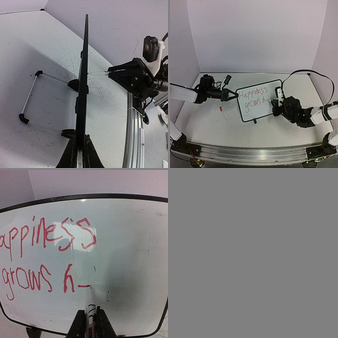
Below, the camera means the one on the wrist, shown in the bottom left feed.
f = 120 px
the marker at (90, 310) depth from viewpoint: 3 inches.
